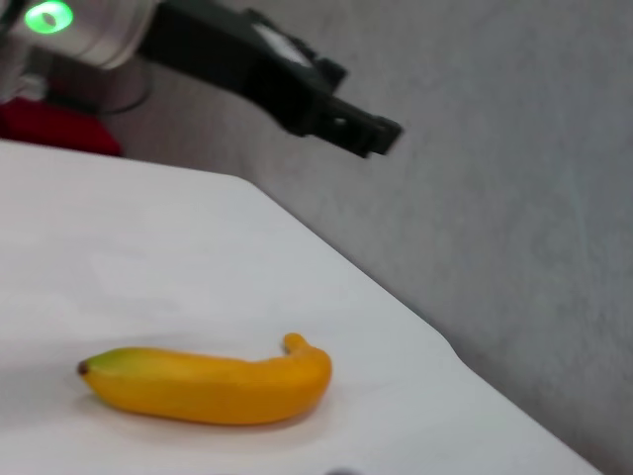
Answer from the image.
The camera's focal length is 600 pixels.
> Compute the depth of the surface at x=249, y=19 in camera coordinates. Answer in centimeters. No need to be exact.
around 30 cm
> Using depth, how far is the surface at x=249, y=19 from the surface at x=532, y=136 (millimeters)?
around 386 mm
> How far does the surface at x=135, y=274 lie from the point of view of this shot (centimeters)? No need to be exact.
around 50 cm
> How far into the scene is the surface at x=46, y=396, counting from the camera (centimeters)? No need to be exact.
around 34 cm
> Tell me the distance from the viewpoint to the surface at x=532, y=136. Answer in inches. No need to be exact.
around 23 in
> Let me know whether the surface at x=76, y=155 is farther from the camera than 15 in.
yep
